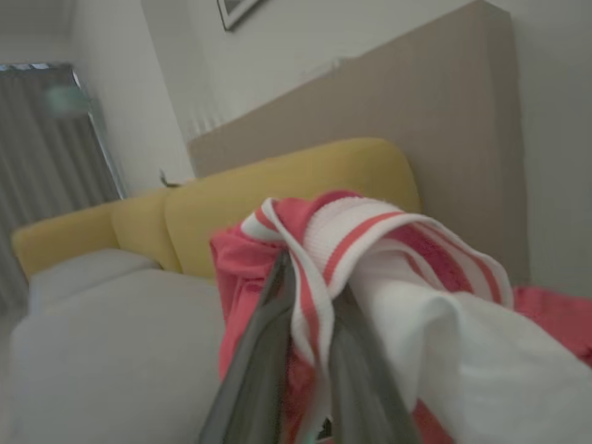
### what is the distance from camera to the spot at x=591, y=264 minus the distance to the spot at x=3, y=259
About -185.4cm.

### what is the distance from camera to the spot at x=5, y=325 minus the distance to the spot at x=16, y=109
About -50.7cm.

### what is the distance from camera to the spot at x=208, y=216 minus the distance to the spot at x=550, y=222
About 27.8cm.

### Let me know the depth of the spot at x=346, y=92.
Roughly 87.7cm.

